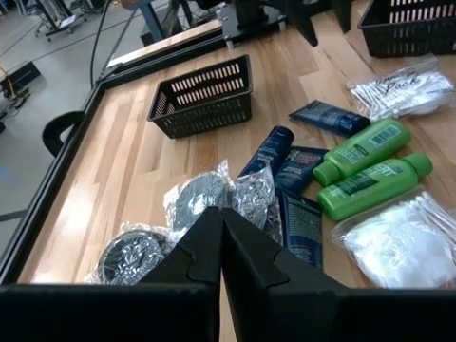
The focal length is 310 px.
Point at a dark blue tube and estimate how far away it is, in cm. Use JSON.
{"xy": [324, 115], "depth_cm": 36.7}
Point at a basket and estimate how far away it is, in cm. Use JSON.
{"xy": [193, 114], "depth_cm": 43.3}
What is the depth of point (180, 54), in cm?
68.4
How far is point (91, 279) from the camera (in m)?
0.349
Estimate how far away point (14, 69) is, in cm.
450.6
